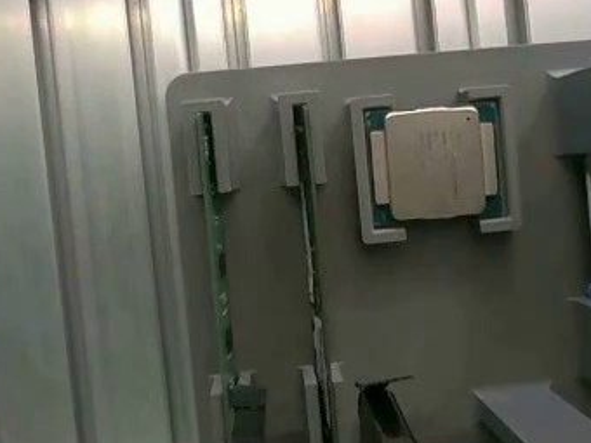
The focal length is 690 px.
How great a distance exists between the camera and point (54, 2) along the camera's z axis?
0.279 metres

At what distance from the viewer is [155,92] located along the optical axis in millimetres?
282

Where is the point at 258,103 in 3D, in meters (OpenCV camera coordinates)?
(-0.015, -0.048, 0.278)

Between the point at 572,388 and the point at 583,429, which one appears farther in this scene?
the point at 572,388

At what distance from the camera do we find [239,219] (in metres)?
0.280

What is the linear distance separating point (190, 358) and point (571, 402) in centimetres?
16.1

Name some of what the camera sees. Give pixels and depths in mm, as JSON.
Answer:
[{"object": "ram", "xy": [313, 270], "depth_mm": 270}]

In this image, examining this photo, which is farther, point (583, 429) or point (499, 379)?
point (499, 379)

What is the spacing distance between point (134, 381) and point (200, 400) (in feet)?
0.095

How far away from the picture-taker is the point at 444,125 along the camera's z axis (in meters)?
0.268

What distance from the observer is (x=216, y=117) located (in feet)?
0.837

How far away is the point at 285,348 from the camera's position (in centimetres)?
28.2

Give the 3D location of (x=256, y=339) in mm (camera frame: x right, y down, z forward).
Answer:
(-16, 48, 282)

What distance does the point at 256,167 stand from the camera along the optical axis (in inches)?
10.97

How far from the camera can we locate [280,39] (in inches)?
11.15

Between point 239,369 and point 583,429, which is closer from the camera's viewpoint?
point 583,429

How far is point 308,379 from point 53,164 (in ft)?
0.450
